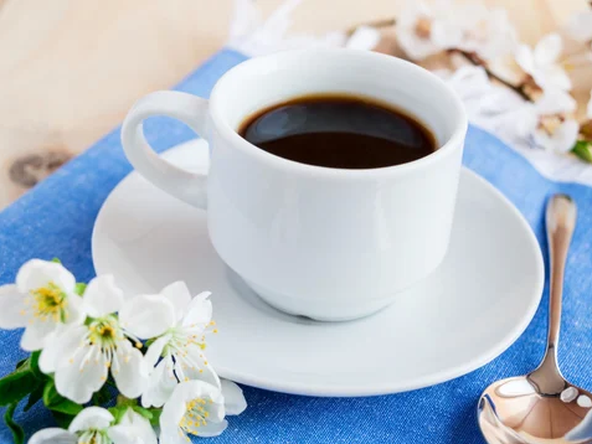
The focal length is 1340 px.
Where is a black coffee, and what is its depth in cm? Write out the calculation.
Location: (338, 132)
Edge pixels: (241, 127), (435, 142)
Apparent size = sqrt((435 - 241)^2 + (142 - 127)^2) = 195 px
True size ≈ 6.1 cm
Distance = focal length * true size / apparent size = 1340 * 6.1 / 195 = 41.9 cm
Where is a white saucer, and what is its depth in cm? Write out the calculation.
Location: (349, 349)
Edge pixels: (96, 267), (528, 319)
Apparent size = sqrt((528 - 96)^2 + (319 - 267)^2) = 435 px
True size ≈ 13.4 cm
Distance = focal length * true size / apparent size = 1340 * 13.4 / 435 = 41.3 cm
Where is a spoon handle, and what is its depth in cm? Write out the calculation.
Location: (556, 256)
Edge pixels: (546, 392), (561, 194)
Apparent size = sqrt((561 - 546)^2 + (392 - 194)^2) = 199 px
True size ≈ 7.0 cm
Distance = focal length * true size / apparent size = 1340 * 7.0 / 199 = 47.1 cm
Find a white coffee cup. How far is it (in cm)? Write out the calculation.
Location: (315, 205)
Edge pixels: (124, 123), (449, 227)
Apparent size = sqrt((449 - 124)^2 + (227 - 123)^2) = 341 px
True size ≈ 9.9 cm
Distance = focal length * true size / apparent size = 1340 * 9.9 / 341 = 38.9 cm
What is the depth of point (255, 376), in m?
0.37
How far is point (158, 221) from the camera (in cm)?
44.3
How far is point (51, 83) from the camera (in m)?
0.56
